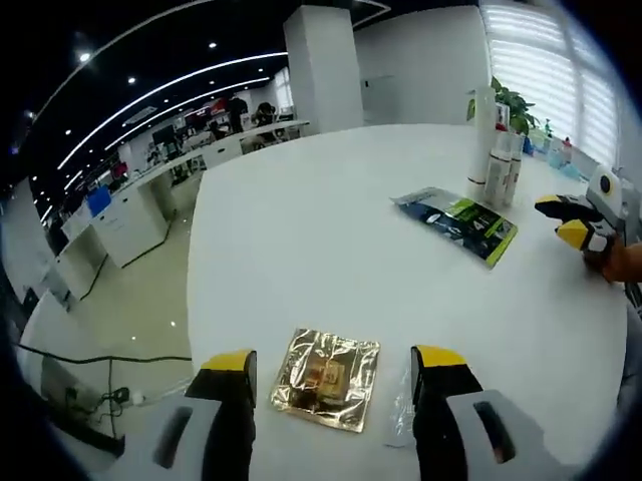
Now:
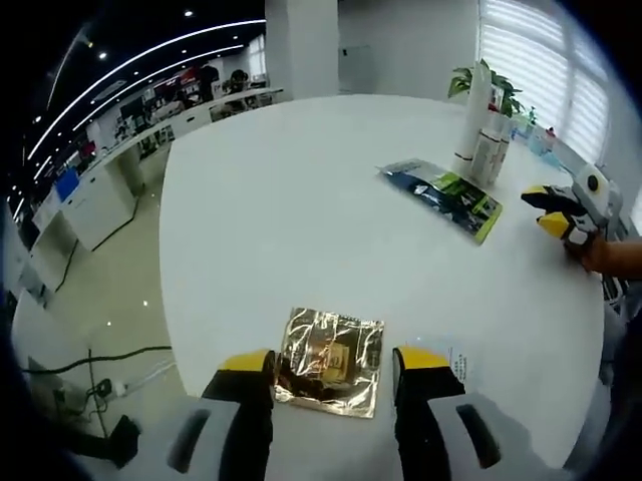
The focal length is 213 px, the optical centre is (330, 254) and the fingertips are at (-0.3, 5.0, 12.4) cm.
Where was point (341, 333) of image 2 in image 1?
[339, 352]
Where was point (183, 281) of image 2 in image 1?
[202, 299]
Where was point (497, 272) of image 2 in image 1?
[508, 294]
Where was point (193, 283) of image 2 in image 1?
[211, 301]
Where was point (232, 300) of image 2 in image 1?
[246, 318]
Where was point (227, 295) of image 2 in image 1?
[241, 313]
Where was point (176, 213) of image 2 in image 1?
[202, 239]
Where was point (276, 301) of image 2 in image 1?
[284, 319]
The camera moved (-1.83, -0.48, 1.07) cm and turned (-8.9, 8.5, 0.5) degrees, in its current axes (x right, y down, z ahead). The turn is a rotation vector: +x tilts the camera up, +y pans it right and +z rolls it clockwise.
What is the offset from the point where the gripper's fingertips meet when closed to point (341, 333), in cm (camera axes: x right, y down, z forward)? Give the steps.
Match in image 1: (339, 352)
Lens distortion: small
With the camera's turn undone = (339, 352) rotated by (8.9, -8.5, -0.5) degrees = (308, 315)
Shift in x = 308 - 341 = -33 px
Pixels from centre = 308 - 330 = -22 px
Depth = (focal length × move right - pixels from centre × move ahead) / shift = (213 × (-1.83) - (-22) × 1.07) / (-33) = (-389.79 - (-23.54)) / (-33) = -366.25 / (-33) = 11.1 cm
Right of the camera ≈ 0.6 cm
Down from the camera ≈ 4.4 cm
Offset = (right, down, depth) - fingertips = (0.6, 4.4, 11.1) - (-0.3, 5.0, 12.4) = (0.9, -0.6, -1.3) cm
Would closing now pinch that exact spot? yes
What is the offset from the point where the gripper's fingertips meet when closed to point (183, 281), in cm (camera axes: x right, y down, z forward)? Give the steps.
Match in image 1: (202, 299)
Lens distortion: too large to triangulate
Estimated depth ≈ 14.8 cm
Right of the camera ≈ -12.5 cm
Down from the camera ≈ 2.3 cm
Offset = (right, down, depth) - fingertips = (-12.5, 2.3, 14.8) - (-0.3, 5.0, 12.4) = (-12.2, -2.7, 2.4) cm
Would closing now pinch that exact spot? no
